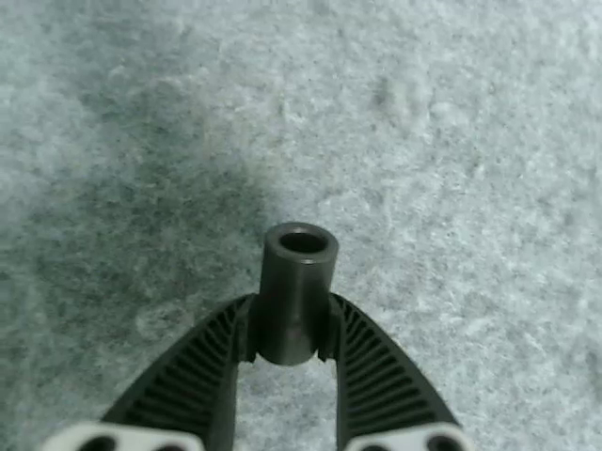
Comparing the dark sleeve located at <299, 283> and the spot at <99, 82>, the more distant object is the spot at <99, 82>.
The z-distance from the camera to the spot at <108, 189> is 149mm.
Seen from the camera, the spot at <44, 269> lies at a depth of 139mm.
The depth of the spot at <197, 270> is 148mm.
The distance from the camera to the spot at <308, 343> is 117mm.
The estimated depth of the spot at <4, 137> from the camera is 147mm.
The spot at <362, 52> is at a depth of 183mm.
